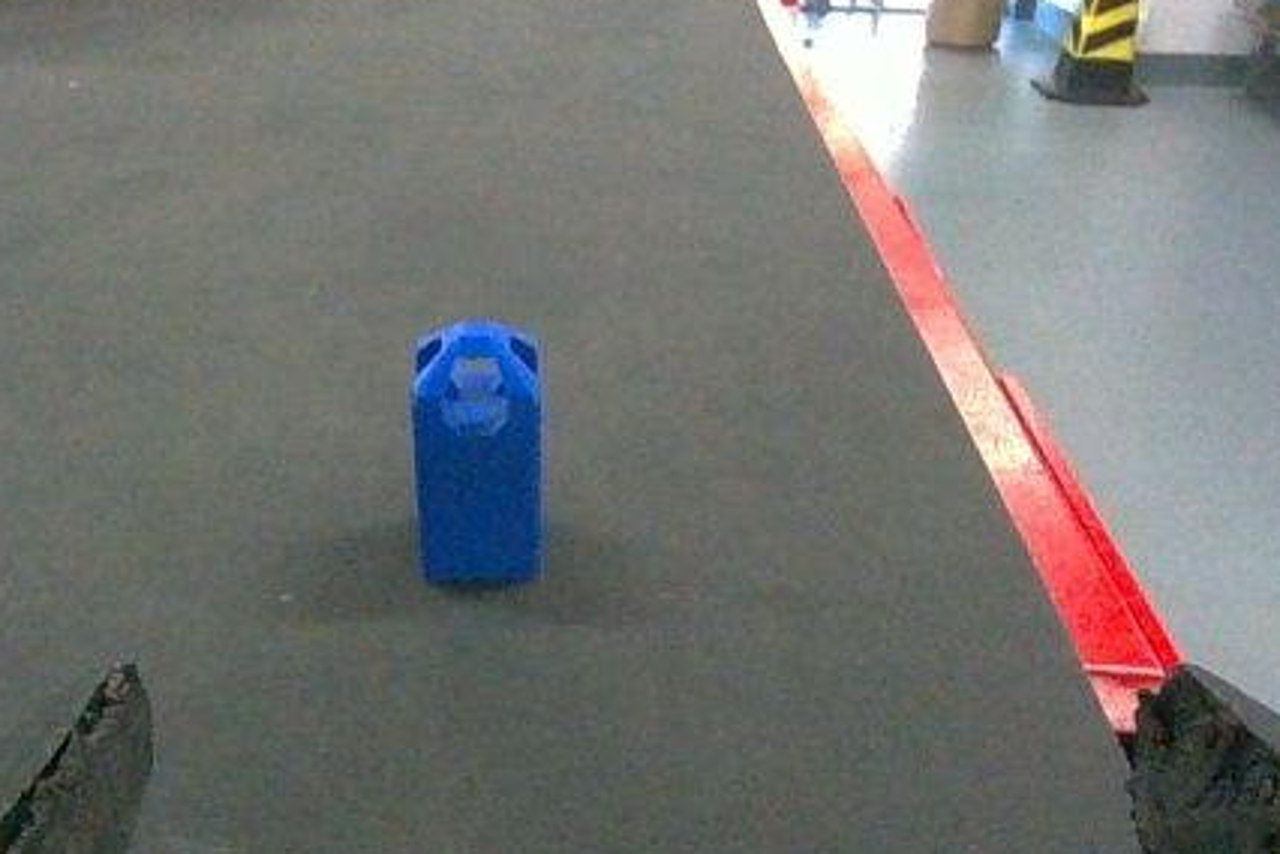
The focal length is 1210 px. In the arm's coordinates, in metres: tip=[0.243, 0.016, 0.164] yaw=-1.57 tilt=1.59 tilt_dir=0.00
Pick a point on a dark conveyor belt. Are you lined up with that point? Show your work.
Dark conveyor belt: pixel (725, 825)
Spot straight below the gripper: below the picture
Offset right in the picture ≈ 0.048 m
Offset up in the picture ≈ 0.178 m
Picture right, in the arm's axes = (cos(yaw), sin(yaw)) = (cos(-1.57), sin(-1.57)) = (0.001, -1.000)
Picture up, in the arm's axes = (-sin(yaw), cos(yaw)) = (1.000, 0.001)
Move = offset right × picture right + offset up × picture up = 0.048 × (0.001, -1.000) + 0.178 × (1.000, 0.001) = (0.178, -0.048) m
Goal = tip + move = (0.243, 0.016) + (0.178, -0.048) = (0.421, -0.032) m
Length of the move = √(0.178² + (-0.048)²) = 0.184 m
Lined up (within 0.02 m)? 0.184 ≥ 0.02, so no
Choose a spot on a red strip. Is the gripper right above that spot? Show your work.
Red strip: pixel (1125, 651)
Spot straight below the gripper: below the picture
Offset right in the picture ≈ 0.201 m
Offset up in the picture ≈ 0.262 m
Picture right, in the arm's axes = (cos(yaw), sin(yaw)) = (cos(-1.57), sin(-1.57)) = (0.001, -1.000)
Picture up, in the arm's axes = (-sin(yaw), cos(yaw)) = (1.000, 0.001)
Move = offset right × picture right + offset up × picture up = 0.201 × (0.001, -1.000) + 0.262 × (1.000, 0.001) = (0.262, -0.201) m
Goal = tip + move = (0.243, 0.016) + (0.262, -0.201) = (0.505, -0.185) m
Length of the move = √(0.262² + (-0.201)²) = 0.330 m
Lined up (within 0.02 m)? 0.330 ≥ 0.02, so no
